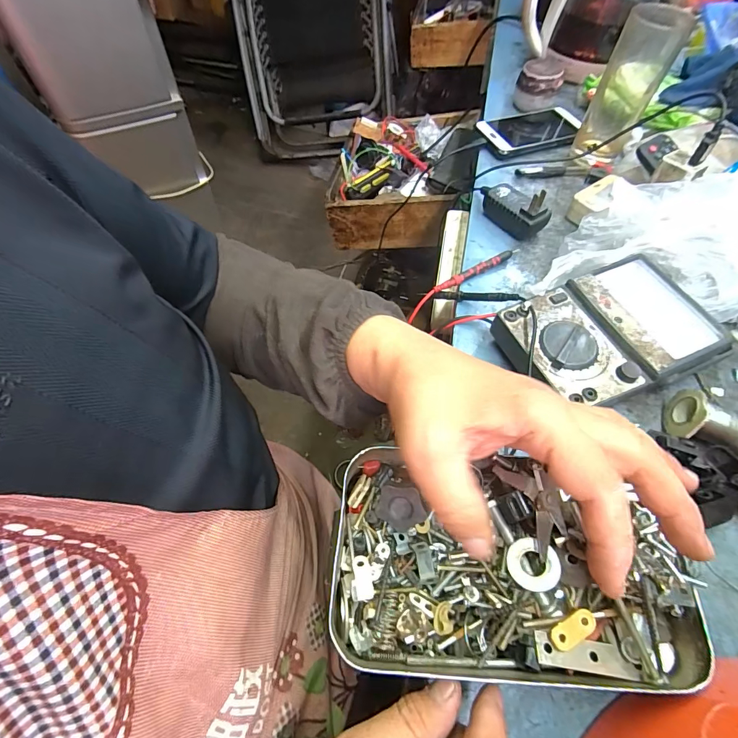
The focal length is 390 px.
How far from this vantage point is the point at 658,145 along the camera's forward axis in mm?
443

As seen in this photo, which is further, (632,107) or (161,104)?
(161,104)

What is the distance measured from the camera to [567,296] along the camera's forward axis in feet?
1.177

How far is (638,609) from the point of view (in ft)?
0.743

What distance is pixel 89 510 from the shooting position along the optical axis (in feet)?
0.484

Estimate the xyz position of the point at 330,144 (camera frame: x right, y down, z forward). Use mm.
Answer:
(-192, -1131, 1992)

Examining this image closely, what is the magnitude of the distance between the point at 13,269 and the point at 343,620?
245mm

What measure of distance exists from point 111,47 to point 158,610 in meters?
1.435

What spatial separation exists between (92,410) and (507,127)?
698mm

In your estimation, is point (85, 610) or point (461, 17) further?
point (461, 17)

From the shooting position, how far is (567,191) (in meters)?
0.514

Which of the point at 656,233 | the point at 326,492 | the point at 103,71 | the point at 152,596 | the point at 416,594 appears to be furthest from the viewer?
the point at 103,71

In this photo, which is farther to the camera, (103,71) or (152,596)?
(103,71)

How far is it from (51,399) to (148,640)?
11.7 cm

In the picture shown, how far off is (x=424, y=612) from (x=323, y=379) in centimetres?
15.6

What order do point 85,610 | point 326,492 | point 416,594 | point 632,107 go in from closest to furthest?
point 85,610 < point 416,594 < point 326,492 < point 632,107

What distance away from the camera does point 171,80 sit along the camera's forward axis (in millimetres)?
1122

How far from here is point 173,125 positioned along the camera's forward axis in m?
1.213

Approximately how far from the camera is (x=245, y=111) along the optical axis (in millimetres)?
2413

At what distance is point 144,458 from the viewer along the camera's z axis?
0.180 meters

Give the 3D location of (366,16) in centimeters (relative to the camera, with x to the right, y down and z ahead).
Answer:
(-0.9, -149.8, 167.7)

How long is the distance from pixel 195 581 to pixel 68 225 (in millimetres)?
175

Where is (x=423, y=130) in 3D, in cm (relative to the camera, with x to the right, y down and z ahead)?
(11.0, -47.9, 79.2)
